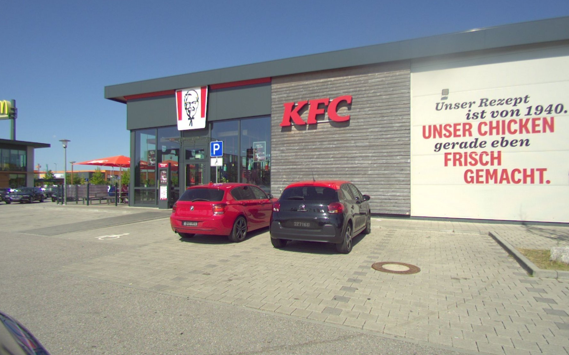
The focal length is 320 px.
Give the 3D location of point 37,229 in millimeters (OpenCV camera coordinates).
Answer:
(-7999, 1627, 10106)

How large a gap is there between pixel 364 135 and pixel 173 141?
29.2 feet

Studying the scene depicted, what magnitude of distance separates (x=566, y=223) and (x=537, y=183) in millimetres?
1315

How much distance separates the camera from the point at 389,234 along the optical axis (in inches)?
345

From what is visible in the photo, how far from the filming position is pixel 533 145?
9.78 meters

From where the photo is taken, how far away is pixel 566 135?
9.46 meters

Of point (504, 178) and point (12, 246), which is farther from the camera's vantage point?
point (504, 178)

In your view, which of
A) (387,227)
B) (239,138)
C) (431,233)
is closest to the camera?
(431,233)

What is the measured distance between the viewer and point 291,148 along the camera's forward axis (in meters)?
13.0

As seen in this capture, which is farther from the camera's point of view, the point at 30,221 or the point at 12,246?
the point at 30,221

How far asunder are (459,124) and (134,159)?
1517 centimetres

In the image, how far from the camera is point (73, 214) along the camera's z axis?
14677mm

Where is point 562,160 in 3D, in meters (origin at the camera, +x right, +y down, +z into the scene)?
(8.10, -0.48, 9.49)

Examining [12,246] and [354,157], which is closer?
[12,246]

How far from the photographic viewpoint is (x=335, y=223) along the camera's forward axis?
614 cm

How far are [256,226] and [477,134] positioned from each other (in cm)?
764

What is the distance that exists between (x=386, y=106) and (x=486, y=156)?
3.52 metres

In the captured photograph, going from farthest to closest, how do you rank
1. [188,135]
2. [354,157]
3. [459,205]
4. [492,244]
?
[188,135], [354,157], [459,205], [492,244]

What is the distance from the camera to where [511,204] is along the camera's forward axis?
997 cm

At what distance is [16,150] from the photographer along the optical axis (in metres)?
55.2

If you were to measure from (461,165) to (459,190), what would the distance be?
810 millimetres

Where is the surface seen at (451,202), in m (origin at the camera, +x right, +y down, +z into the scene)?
(5.50, 0.79, 10.64)

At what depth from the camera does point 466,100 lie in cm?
1052
